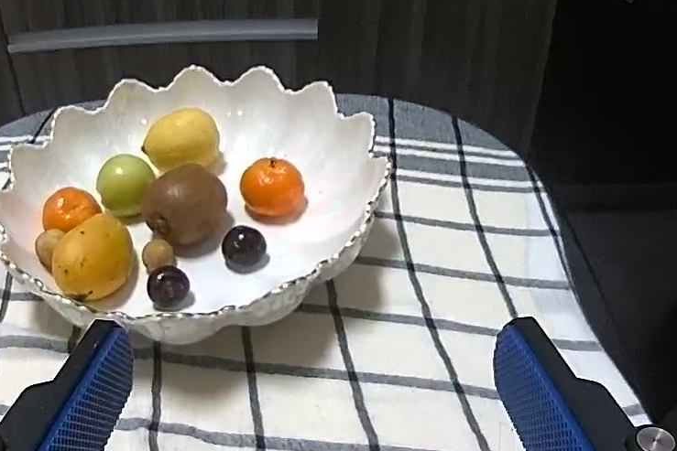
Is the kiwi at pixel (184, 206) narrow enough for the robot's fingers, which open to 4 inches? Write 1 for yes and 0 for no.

1

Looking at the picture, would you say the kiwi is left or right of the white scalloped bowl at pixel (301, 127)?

Left

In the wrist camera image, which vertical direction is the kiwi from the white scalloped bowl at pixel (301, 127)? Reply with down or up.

Down

